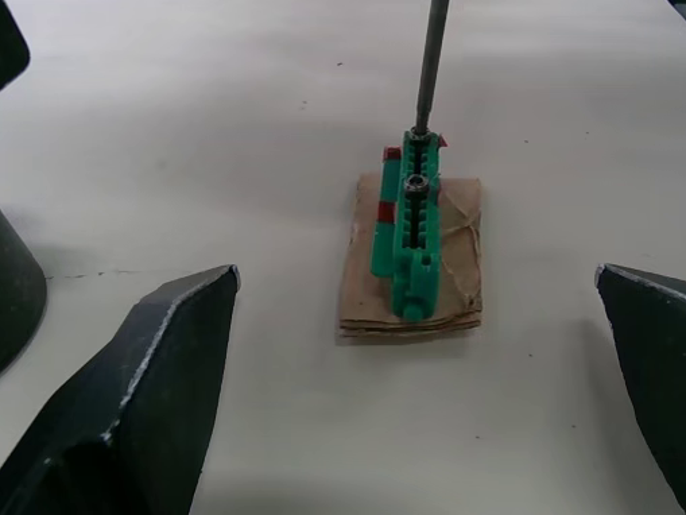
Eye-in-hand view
### What's the z-distance of the surface at (391,200) from the camera? Give it in centimetres. Digits only.
11.0

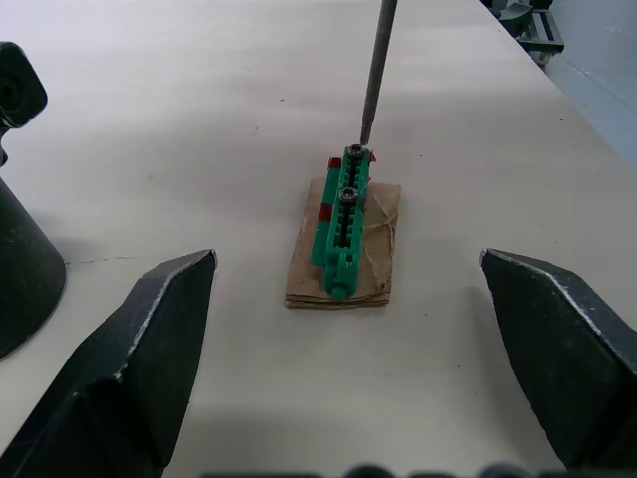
### What's the z-distance of the surface at (201,182) from the camera? Give it in centimetres. Digits only.
13.3

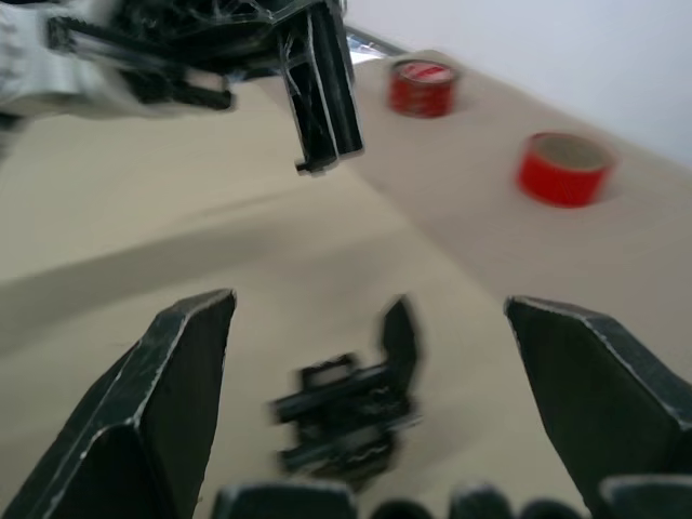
### What's the z-distance of the surface at (311,397) from the camera? Give it in centimetres. Digits only.
20.9

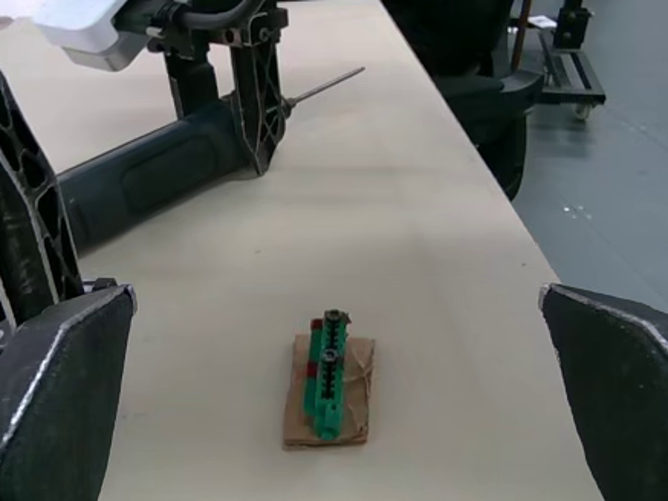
### What's the z-distance of the surface at (402,336) from the camera? Give it in centimetres. Digits only.
23.1

